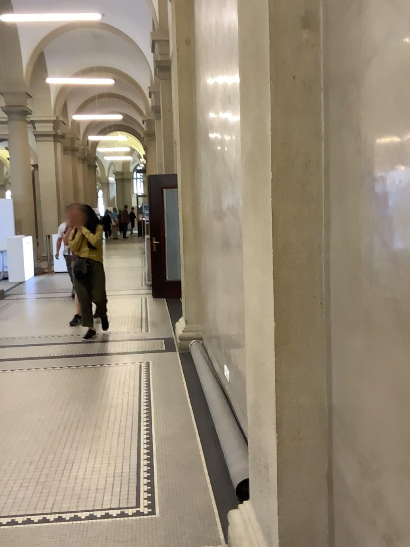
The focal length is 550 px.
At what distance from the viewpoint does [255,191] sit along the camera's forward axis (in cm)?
206

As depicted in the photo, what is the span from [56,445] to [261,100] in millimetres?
2755

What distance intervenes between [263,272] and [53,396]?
3177 mm

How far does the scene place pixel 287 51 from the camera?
1774 millimetres

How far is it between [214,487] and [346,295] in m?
1.88

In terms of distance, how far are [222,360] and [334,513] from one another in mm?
2497

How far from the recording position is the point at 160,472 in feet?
10.9

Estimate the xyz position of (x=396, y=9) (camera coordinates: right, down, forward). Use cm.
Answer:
(44, -60, 125)

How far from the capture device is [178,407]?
4.38 meters

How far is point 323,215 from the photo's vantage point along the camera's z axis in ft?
6.01

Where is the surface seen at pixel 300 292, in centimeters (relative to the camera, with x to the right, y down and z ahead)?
(32, 6, 186)

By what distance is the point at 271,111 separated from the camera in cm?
181

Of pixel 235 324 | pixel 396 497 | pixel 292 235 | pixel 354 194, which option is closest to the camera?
pixel 396 497

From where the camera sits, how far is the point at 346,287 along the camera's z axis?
5.47 feet

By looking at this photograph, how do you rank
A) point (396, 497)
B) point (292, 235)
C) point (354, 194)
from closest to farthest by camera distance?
1. point (396, 497)
2. point (354, 194)
3. point (292, 235)

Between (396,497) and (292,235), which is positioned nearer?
(396,497)

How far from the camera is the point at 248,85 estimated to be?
2.06 metres

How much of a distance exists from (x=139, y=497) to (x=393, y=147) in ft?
7.98

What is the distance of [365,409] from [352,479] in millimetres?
273

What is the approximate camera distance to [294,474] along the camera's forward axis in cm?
193

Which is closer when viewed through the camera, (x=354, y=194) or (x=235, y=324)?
(x=354, y=194)

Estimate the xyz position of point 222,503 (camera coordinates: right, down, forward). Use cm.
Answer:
(9, 121, 295)
